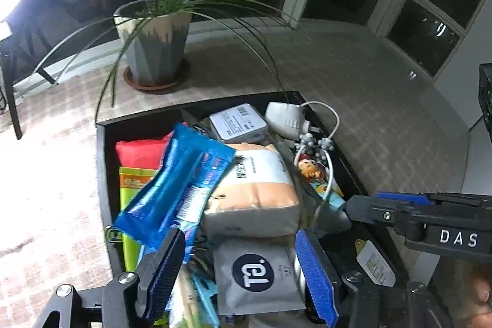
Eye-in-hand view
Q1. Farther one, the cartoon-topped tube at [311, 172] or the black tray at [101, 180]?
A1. The cartoon-topped tube.

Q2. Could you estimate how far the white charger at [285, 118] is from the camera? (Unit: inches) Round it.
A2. Approximately 13 in.

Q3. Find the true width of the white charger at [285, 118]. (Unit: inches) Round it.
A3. Approximately 2 in.

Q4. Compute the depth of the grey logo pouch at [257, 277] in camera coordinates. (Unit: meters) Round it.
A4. Approximately 0.18 m.

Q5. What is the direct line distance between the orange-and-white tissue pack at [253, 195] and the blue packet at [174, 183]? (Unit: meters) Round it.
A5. Approximately 0.07 m.

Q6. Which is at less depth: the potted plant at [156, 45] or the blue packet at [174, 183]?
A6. The blue packet.

